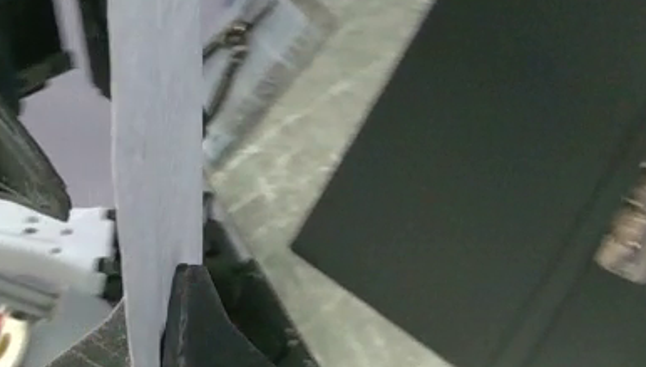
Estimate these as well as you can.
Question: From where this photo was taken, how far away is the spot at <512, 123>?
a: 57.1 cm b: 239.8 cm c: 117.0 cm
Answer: a

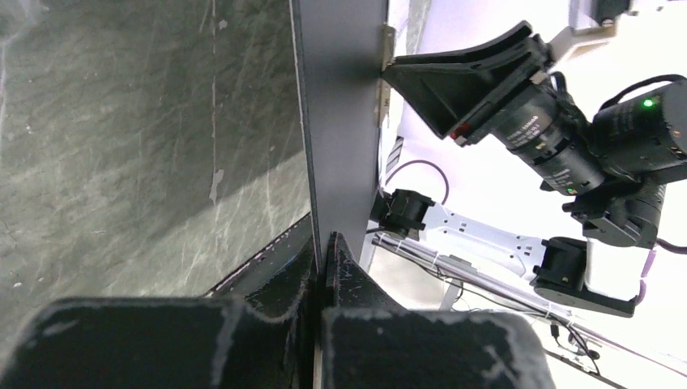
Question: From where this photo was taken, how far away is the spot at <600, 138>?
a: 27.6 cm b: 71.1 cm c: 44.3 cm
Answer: a

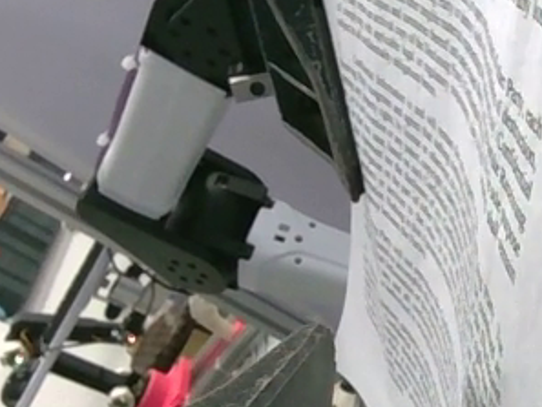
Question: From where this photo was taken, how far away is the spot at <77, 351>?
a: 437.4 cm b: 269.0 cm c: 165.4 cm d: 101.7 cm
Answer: c

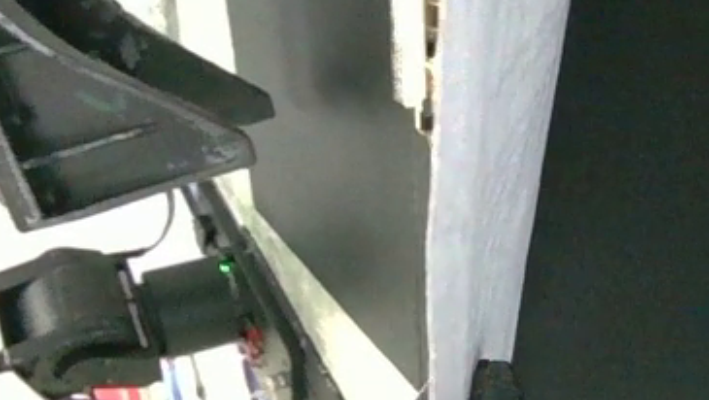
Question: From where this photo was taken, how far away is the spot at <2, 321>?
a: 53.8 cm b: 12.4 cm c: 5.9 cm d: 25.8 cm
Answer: a

